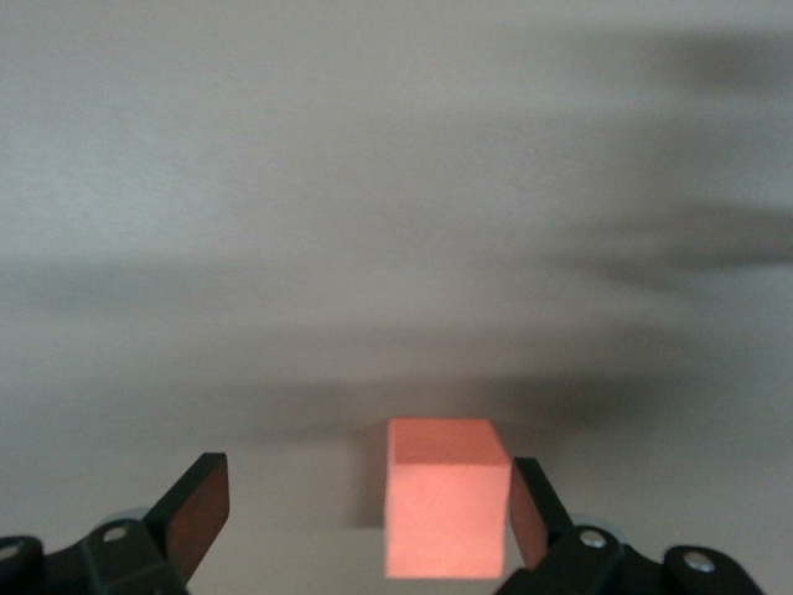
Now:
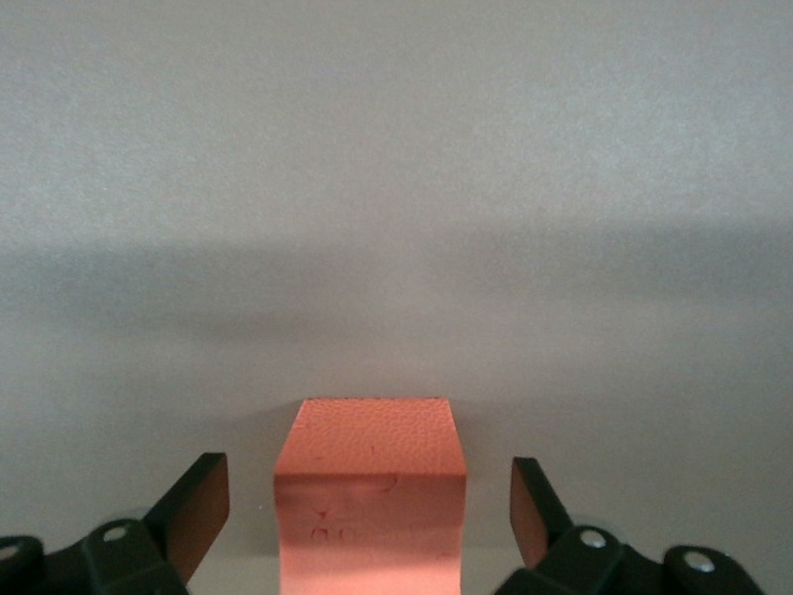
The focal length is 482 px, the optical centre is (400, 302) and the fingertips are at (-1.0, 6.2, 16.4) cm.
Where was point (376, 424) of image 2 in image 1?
[440, 435]
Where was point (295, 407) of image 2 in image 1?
[385, 424]
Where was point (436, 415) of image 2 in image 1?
[481, 429]
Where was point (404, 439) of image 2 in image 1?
[457, 444]
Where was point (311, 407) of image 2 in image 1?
[398, 423]
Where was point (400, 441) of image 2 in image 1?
[454, 446]
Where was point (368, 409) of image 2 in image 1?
[436, 425]
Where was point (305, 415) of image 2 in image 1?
[396, 429]
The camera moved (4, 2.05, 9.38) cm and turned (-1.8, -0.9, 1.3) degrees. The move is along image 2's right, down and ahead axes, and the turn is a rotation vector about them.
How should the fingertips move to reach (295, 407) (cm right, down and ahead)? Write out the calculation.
In image 1: (385, 424)
Lens distortion: small
With the camera's turn undone = (385, 424) rotated by (1.8, 0.9, -1.3) degrees = (395, 408)
Shift in x = 395 - 295 = 100 px
Pixels from centre = 395 - 400 = -5 px
Depth = (focal length * move right - pixels from centre * move ahead) / shift = (482 * 4 - (-5) * 9.38) / 100 = (1928 - (-46.9)) / 100 = 1974.9 / 100 = 19.7 cm
Right of the camera = (x - centre x) * depth / focal length = (295 - 400) * 19.7 / 482 = -4.3 cm
Down from the camera = (y - centre y) * depth / focal length = (407 - 302) * 19.7 / 482 = 4.3 cm
Offset = (right, down, depth) - fingertips = (-4.3, 4.3, 19.7) - (-1.0, 6.2, 16.4) = (-3.3, -1.9, 3.3) cm
Is that point where the fingertips would close? no
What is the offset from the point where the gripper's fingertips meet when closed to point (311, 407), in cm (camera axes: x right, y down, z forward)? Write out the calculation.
In image 1: (398, 423)
Lens distortion: small
With the camera's turn undone = (398, 423) rotated by (1.8, 0.9, -1.3) degrees = (408, 407)
Shift in x = 408 - 311 = 97 px
Pixels from centre = 408 - 400 = 8 px
Depth = (focal length * move right - pixels from centre * move ahead) / shift = (482 * 4 - 8 * 9.38) / 97 = (1928 - 75.04) / 97 = 1852.96 / 97 = 19.1 cm
Right of the camera = (x - centre x) * depth / focal length = (311 - 400) * 19.1 / 482 = -3.5 cm
Down from the camera = (y - centre y) * depth / focal length = (407 - 302) * 19.1 / 482 = 4.2 cm
Offset = (right, down, depth) - fingertips = (-3.5, 4.2, 19.1) - (-1.0, 6.2, 16.4) = (-2.5, -2.0, 2.7) cm
Is that point where the fingertips would close? no
